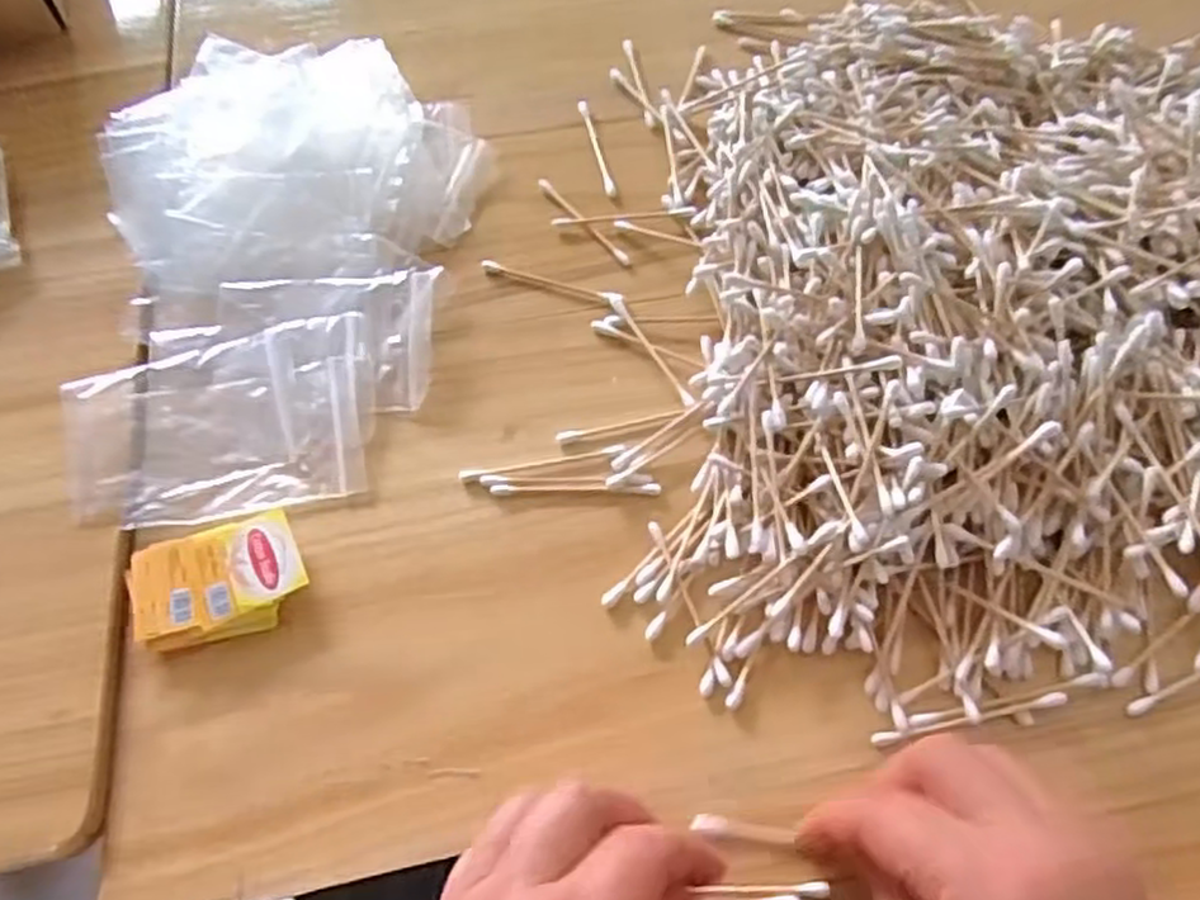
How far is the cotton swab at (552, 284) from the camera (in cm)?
42.8
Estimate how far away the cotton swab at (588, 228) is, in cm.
45.0
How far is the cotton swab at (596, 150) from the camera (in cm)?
47.4
